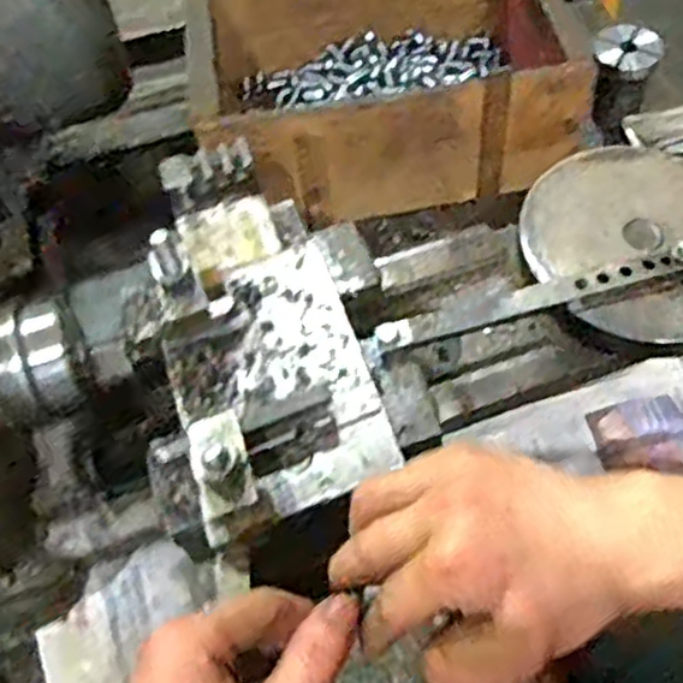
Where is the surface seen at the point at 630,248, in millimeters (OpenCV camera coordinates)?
(221, -71, 603)

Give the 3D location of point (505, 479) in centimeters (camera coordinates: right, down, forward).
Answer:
(6.2, 5.2, 31.1)

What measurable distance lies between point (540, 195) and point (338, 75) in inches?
13.29

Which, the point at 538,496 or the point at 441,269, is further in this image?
the point at 441,269

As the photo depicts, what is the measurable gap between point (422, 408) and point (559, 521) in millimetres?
246

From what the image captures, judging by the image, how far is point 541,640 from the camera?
11.69 inches

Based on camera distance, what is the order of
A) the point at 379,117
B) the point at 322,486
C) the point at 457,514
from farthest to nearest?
the point at 379,117, the point at 322,486, the point at 457,514

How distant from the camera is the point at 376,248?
2.640 feet

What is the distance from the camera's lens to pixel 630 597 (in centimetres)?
31.1

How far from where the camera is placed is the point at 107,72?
2.323 feet

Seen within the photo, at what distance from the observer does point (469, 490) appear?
1.000 feet

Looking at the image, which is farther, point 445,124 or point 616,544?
point 445,124

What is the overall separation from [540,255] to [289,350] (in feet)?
0.694

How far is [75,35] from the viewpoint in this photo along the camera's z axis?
2.240ft

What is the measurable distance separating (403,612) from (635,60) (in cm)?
67.8

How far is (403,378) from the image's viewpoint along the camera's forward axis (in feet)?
1.879

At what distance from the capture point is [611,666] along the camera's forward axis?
49.0 centimetres

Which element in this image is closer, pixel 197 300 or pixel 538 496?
pixel 538 496

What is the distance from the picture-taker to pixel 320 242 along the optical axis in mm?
638

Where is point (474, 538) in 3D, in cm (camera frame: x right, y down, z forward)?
(4.7, 6.8, 29.2)

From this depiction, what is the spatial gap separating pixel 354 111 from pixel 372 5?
9.61 inches

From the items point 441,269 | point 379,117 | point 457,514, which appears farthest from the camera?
point 379,117

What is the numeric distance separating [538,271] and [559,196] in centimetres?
8.0
